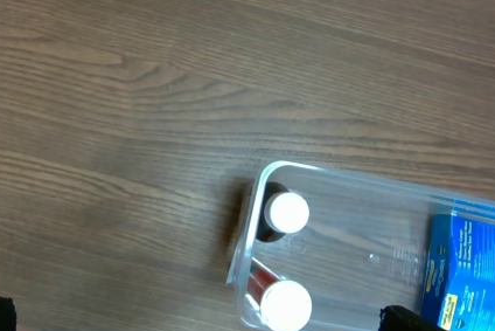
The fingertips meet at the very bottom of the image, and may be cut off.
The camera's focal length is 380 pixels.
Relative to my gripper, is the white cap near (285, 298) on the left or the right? Right
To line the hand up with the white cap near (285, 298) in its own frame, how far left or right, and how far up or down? Right: 5.9 cm, down: 10.3 cm
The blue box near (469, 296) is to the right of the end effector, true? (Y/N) Y
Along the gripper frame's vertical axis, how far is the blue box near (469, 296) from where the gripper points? Down: 18.4 cm
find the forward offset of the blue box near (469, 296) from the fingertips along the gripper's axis About 20.8 cm
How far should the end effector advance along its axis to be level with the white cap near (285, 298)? About 11.8 cm
